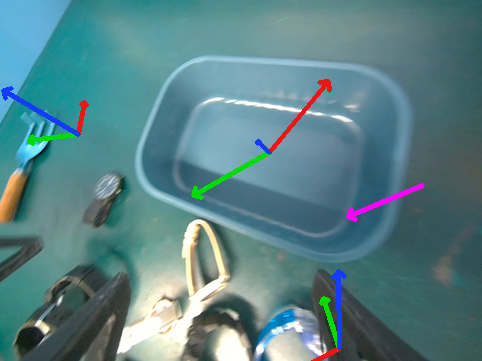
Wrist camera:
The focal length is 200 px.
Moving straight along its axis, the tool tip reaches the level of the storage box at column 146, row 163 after 156 mm.
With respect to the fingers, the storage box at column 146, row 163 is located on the left.
